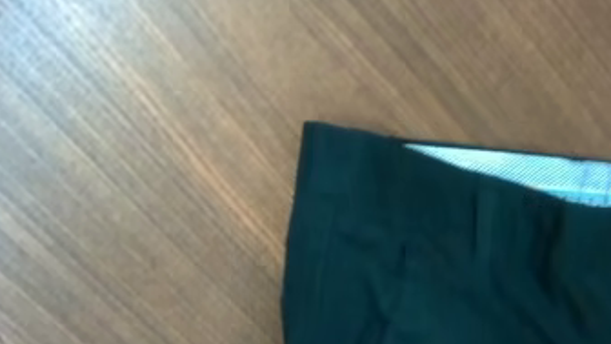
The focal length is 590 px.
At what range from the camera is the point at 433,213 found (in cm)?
33.2

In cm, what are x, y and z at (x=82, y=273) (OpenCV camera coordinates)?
(-11.2, 5.1, 29.3)

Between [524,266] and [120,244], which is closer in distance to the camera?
[120,244]

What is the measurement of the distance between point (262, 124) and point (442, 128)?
104mm

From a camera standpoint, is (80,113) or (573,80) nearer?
(80,113)

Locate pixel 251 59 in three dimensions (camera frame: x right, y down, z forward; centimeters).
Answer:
(-2.8, -5.9, 31.2)

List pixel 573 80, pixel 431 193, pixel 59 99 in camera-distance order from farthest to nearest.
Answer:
1. pixel 573 80
2. pixel 431 193
3. pixel 59 99

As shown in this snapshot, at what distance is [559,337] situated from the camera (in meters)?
0.352

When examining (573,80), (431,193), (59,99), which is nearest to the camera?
(59,99)

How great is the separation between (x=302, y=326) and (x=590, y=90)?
0.733 feet

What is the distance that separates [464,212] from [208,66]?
0.536 ft

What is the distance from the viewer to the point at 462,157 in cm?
34.1

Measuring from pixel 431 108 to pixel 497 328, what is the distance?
0.437ft

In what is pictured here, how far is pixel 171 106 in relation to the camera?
30.3cm

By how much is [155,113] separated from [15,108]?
6.7 centimetres

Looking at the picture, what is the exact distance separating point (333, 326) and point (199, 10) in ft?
0.596

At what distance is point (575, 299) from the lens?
0.354 m

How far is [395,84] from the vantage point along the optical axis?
13.07 inches

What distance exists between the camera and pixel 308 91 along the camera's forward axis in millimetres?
320

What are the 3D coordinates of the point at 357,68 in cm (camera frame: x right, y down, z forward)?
(2.8, -5.7, 32.6)

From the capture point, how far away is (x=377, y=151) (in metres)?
0.322

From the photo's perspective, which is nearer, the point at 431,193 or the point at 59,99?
the point at 59,99

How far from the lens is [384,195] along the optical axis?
1.065 ft
